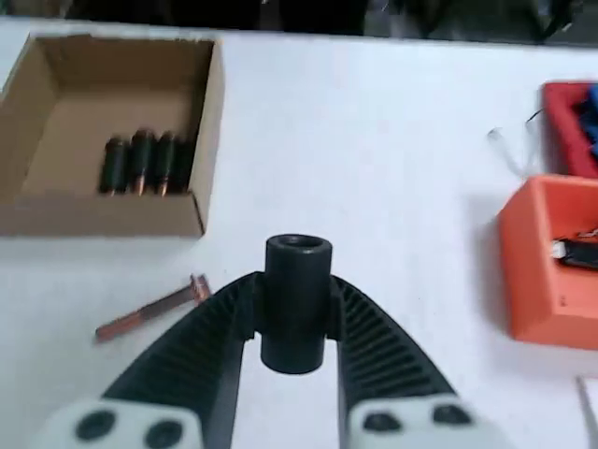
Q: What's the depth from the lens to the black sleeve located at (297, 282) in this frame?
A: 4.9 inches.
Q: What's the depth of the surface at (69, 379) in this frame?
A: 10.0 inches.
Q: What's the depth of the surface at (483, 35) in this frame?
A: 57.2 inches.
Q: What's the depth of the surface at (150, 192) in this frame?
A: 12.5 inches.
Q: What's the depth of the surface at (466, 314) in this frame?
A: 11.2 inches.
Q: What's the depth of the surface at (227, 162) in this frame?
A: 13.5 inches.
